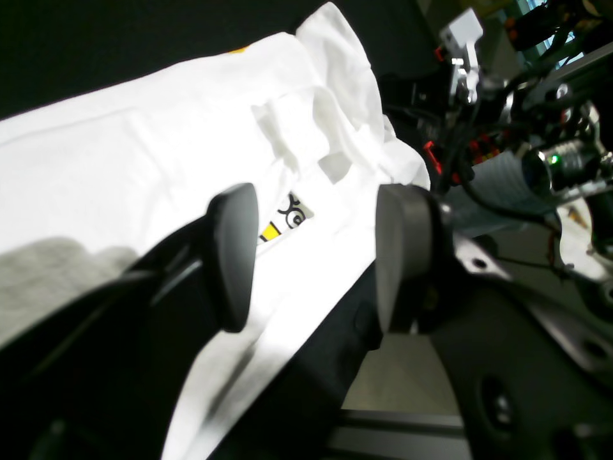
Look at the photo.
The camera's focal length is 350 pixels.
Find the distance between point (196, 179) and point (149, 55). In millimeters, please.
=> approx. 91 mm
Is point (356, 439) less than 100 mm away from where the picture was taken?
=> no
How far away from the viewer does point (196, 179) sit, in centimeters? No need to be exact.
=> approx. 22 cm
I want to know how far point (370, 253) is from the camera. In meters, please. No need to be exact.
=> approx. 0.31 m
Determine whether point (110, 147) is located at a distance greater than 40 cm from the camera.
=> no
